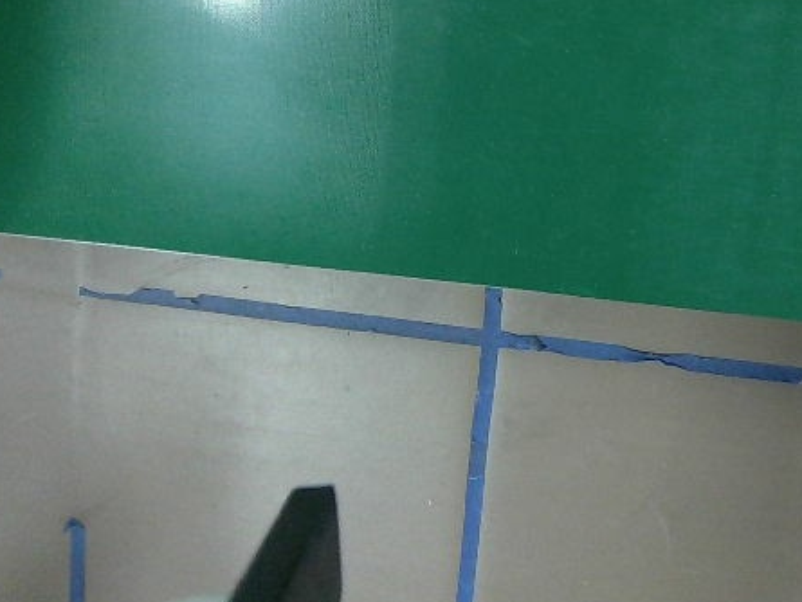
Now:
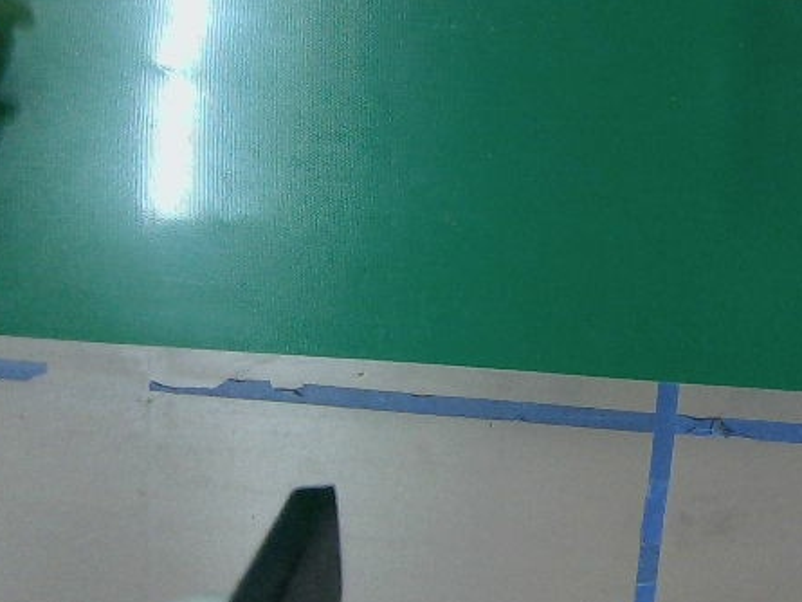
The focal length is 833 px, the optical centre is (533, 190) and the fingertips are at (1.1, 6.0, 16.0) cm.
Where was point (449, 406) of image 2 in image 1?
[314, 316]
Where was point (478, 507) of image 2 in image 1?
[337, 404]
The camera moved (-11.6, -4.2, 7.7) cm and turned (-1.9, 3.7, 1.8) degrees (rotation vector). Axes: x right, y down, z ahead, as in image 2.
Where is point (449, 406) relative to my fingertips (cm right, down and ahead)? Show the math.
In image 1: (314, 316)
Lens distortion: small
Corrected for the turn = (314, 316) rotated by (1.9, -3.7, -1.8) degrees = (260, 298)
Parallax in x = 260 - 449 = -189 px
Pixels from centre = 260 - 533 = -273 px
Depth = (focal length * move right - pixels from centre * move ahead) / parallax = (833 * (-11.6) - (-273) * 7.7) / (-189) = (-9662.8 - (-2102.1)) / (-189) = -7560.7 / (-189) = 40.0 cm
Right of the camera = (x - centre x) * depth / focal length = (449 - 533) * 40.0 / 833 = -4.0 cm
Down from the camera = (y - centre y) * depth / focal length = (406 - 190) * 40.0 / 833 = 10.4 cm
From the fingertips = (right, down, depth) - fingertips = (-4.0, 10.4, 40.0) - (1.1, 6.0, 16.0) = (-5.1, 4.4, 24.0) cm
Between the fingers? no
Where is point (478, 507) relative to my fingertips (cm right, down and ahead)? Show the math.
In image 1: (337, 404)
Lens distortion: small
Corrected for the turn = (337, 404) rotated by (1.9, -3.7, -1.8) degrees = (288, 385)
Parallax in x = 288 - 478 = -190 px
Pixels from centre = 288 - 533 = -245 px
Depth = (focal length * move right - pixels from centre * move ahead) / parallax = (833 * (-11.6) - (-245) * 7.7) / (-190) = (-9662.8 - (-1886.5)) / (-190) = -7776.3 / (-190) = 40.9 cm
Right of the camera = (x - centre x) * depth / focal length = (478 - 533) * 40.9 / 833 = -2.7 cm
Down from the camera = (y - centre y) * depth / focal length = (507 - 190) * 40.9 / 833 = 15.6 cm
From the fingertips = (right, down, depth) - fingertips = (-2.7, 15.6, 40.9) - (1.1, 6.0, 16.0) = (-3.8, 9.6, 24.9) cm
Between the fingers? no
